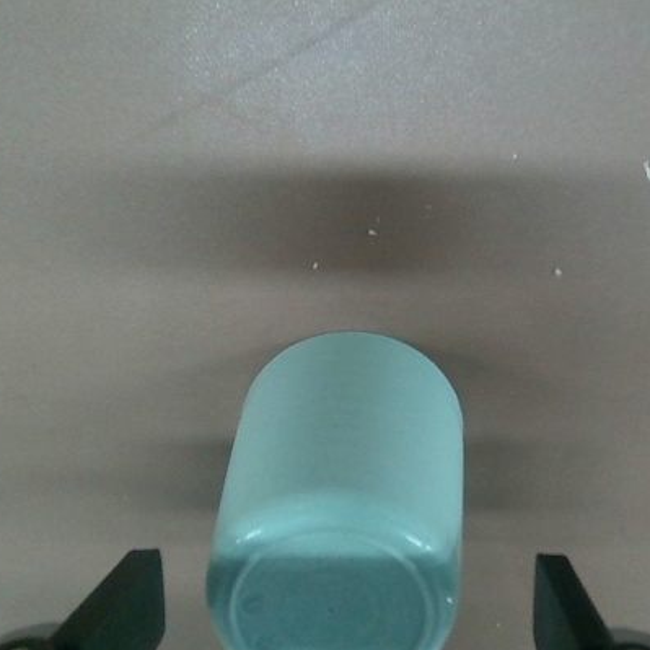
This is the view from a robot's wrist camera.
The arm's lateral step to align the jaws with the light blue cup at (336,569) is 0.2 cm to the left.
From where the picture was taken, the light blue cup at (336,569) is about 13.1 cm away.
